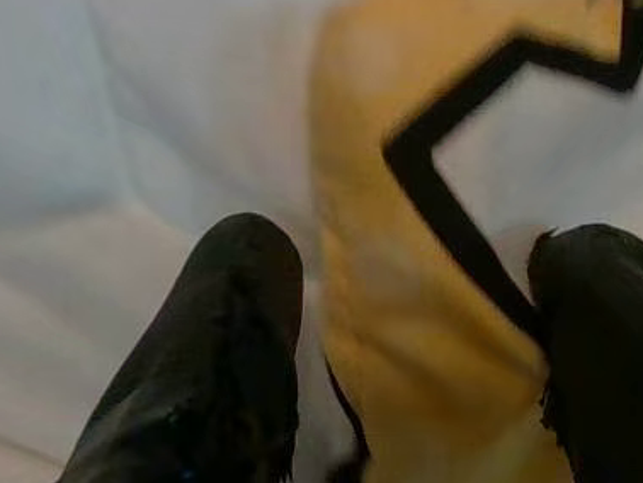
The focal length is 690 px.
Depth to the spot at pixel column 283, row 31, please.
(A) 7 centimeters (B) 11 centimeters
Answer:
(B) 11 centimeters
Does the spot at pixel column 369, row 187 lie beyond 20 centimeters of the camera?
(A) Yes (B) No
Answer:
(B) No
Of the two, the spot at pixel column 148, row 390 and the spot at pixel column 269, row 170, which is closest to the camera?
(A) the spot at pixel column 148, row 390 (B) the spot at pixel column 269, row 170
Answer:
(A) the spot at pixel column 148, row 390
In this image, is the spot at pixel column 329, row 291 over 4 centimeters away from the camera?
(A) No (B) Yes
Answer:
(B) Yes
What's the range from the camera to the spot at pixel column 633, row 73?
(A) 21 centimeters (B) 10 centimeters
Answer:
(B) 10 centimeters
